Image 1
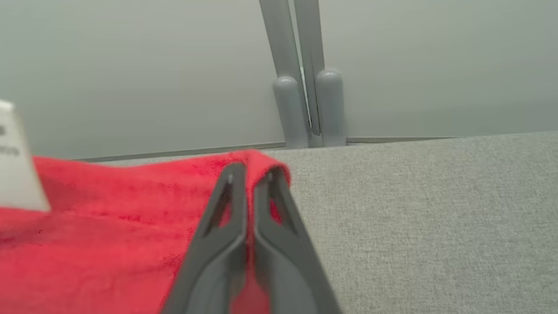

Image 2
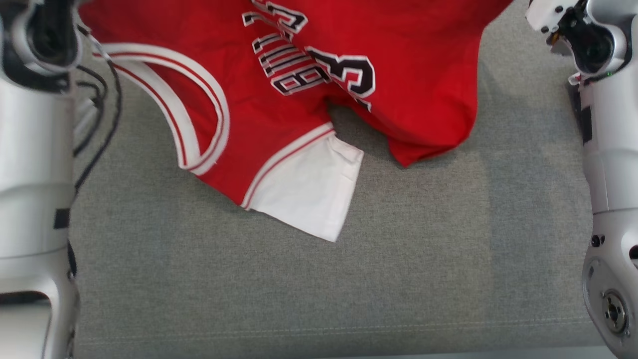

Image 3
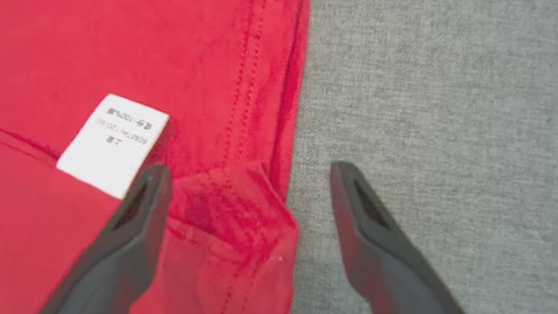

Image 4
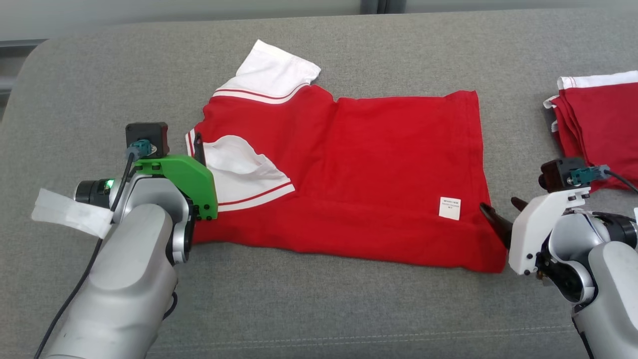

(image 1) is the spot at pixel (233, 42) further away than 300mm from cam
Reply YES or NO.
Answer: YES
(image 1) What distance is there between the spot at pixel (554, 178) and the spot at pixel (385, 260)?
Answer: Approximately 151mm.
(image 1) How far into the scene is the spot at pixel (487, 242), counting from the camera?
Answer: The spot at pixel (487, 242) sits about 307mm away.
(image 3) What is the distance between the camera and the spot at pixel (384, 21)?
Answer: Approximately 148mm.
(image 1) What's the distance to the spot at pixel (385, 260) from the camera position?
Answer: It's roughly 307mm from the lens.
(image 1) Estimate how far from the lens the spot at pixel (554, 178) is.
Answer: Roughly 338mm.
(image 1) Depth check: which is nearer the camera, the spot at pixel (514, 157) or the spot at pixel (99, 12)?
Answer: The nearer one is the spot at pixel (514, 157).
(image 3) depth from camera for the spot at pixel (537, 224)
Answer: The depth is 139mm.
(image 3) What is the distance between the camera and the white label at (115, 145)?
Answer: 131mm from the camera.
